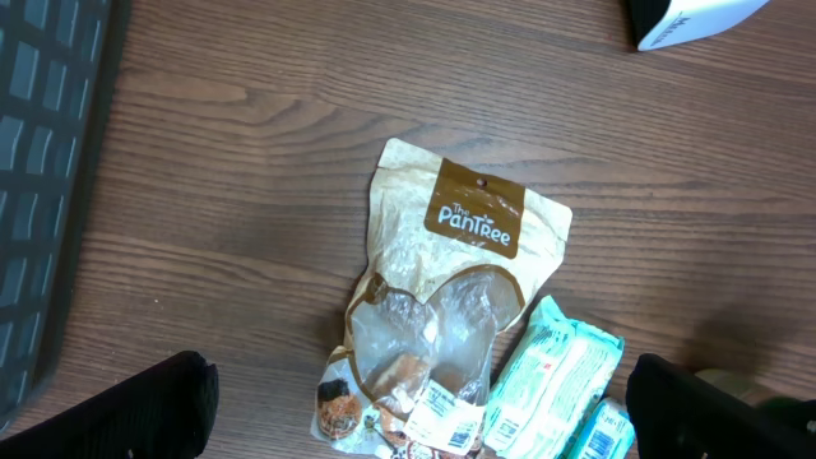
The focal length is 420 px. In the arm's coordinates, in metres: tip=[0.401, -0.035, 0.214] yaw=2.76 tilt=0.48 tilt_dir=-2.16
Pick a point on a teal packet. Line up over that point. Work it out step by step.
Teal packet: pixel (556, 374)
Spot straight below the gripper: (378, 282)
Offset right in the picture ≈ 0.131 m
Offset up in the picture ≈ -0.068 m
Picture right, in the arm's axes = (cos(yaw), sin(yaw)) = (cos(2.76), sin(2.76)) = (-0.928, 0.372)
Picture up, in the arm's axes = (-sin(yaw), cos(yaw)) = (-0.372, -0.928)
Move = offset right × picture right + offset up × picture up = 0.131 × (-0.928, 0.372) + (-0.068) × (-0.372, -0.928) = (-0.096, 0.112) m
Goal = tip + move = (0.401, -0.035) + (-0.096, 0.112) = (0.305, 0.077) m
Distance to move = √((-0.096)² + 0.112²) = 0.148 m
Lined up before moving (within 0.02 m)? 0.148 ≥ 0.02, so no
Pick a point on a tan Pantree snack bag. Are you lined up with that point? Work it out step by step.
Tan Pantree snack bag: pixel (468, 233)
Spot straight below the gripper: (378, 282)
Offset right in the picture ≈ 0.061 m
Offset up in the picture ≈ 0.033 m
Picture right, in the arm's axes = (cos(yaw), sin(yaw)) = (cos(2.76), sin(2.76)) = (-0.928, 0.372)
Picture up, in the arm's axes = (-sin(yaw), cos(yaw)) = (-0.372, -0.928)
Move = offset right × picture right + offset up × picture up = 0.061 × (-0.928, 0.372) + 0.033 × (-0.372, -0.928) = (-0.069, -0.008) m
Goal = tip + move = (0.401, -0.035) + (-0.069, -0.008) = (0.332, -0.043) m
Distance to move = √((-0.069)² + (-0.008)²) = 0.069 m
Lined up (within 0.02 m)? 0.069 ≥ 0.02, so no
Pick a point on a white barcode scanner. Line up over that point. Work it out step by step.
White barcode scanner: pixel (670, 21)
Spot straight below the gripper: (378, 282)
Offset right in the picture ≈ 0.200 m
Offset up in the picture ≈ 0.184 m
Picture right, in the arm's axes = (cos(yaw), sin(yaw)) = (cos(2.76), sin(2.76)) = (-0.928, 0.372)
Picture up, in the arm's axes = (-sin(yaw), cos(yaw)) = (-0.372, -0.928)
Move = offset right × picture right + offset up × picture up = 0.200 × (-0.928, 0.372) + 0.184 × (-0.372, -0.928) = (-0.254, -0.096) m
Goal = tip + move = (0.401, -0.035) + (-0.254, -0.096) = (0.147, -0.131) m
Distance to move = √((-0.254)² + (-0.096)²) = 0.272 m
Lined up before moving (within 0.02 m)? 0.272 ≥ 0.02, so no
